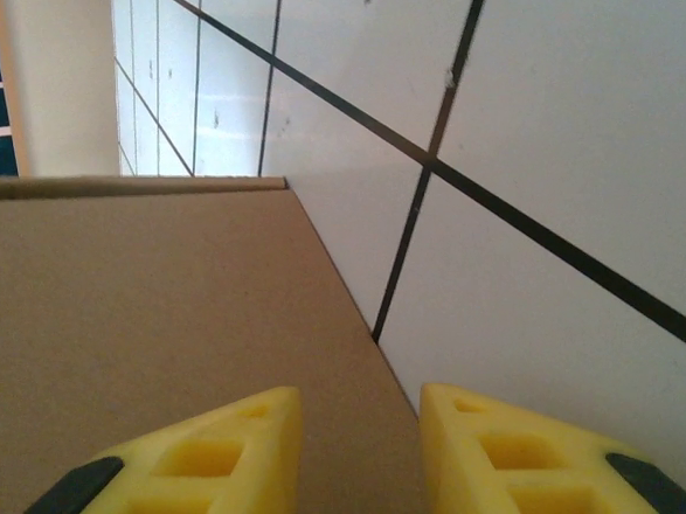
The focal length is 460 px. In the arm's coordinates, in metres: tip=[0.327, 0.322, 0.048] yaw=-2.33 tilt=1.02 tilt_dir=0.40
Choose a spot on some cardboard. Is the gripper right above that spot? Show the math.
Cardboard: at (132, 314)
Where the gripper would land: (481, 367)
Offset right in the picture ~ -0.058 m
Offset up in the picture ~ 0.011 m
Picture right, in the arm's axes = (cos(yaw), sin(yaw)) = (cos(-2.33), sin(-2.33)) = (-0.688, -0.725)
Picture up, in the arm's axes = (-sin(yaw), cos(yaw)) = (0.725, -0.688)
Move = offset right * picture right + offset up * picture up = -0.058 * (-0.688, -0.725) + 0.011 * (0.725, -0.688) = (0.048, 0.034) m
Goal = tip + move = (0.327, 0.322) + (0.048, 0.034) = (0.375, 0.356) m
Length of the move = sqrt(0.048**2 + 0.034**2) = 0.059 m
Lined up (within 0.02 m)? 0.059 >= 0.02, so no
